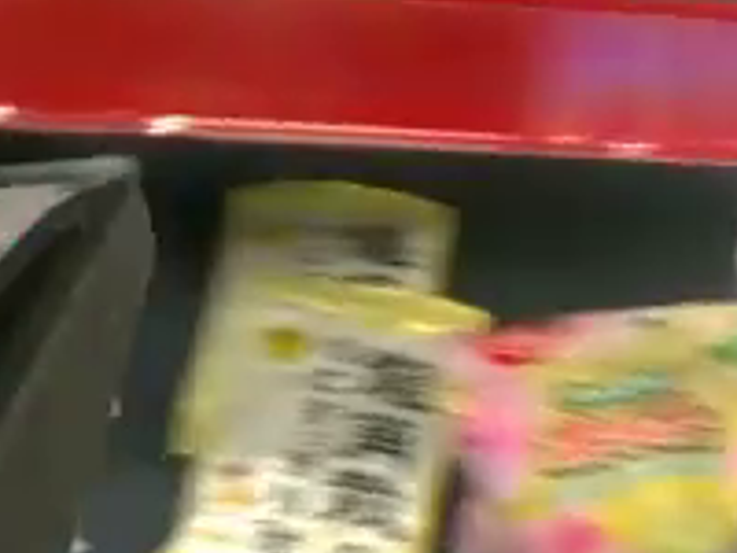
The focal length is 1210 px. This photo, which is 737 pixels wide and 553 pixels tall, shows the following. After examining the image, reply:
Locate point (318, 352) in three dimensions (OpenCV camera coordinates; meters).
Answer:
(-0.024, 0.043, 0.692)

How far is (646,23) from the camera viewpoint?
275 millimetres

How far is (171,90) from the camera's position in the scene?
0.940 feet

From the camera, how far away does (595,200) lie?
30.73 inches

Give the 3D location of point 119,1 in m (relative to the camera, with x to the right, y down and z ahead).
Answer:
(-0.053, -0.060, 0.276)

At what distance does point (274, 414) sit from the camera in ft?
2.193

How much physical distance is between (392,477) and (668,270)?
9.21 inches

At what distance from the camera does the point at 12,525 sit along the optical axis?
98 millimetres

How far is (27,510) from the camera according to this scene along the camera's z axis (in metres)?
0.101

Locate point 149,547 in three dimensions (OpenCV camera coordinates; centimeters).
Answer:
(-10.8, 13.9, 64.2)

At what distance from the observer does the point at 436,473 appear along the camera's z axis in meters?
0.655

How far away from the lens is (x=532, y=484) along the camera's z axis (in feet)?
1.807

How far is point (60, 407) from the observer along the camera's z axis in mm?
108
